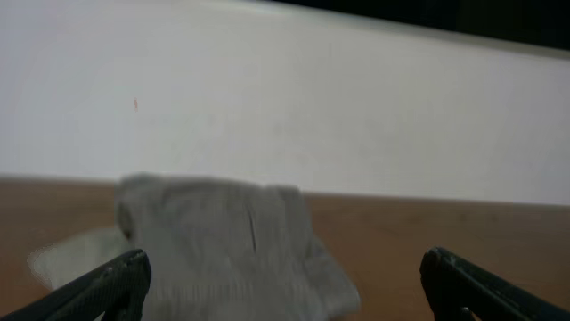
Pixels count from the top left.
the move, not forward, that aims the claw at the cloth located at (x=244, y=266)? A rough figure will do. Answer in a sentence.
Adjust 2 in to the left and 6 in down.
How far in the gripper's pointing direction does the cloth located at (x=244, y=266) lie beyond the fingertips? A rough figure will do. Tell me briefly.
6 in more.
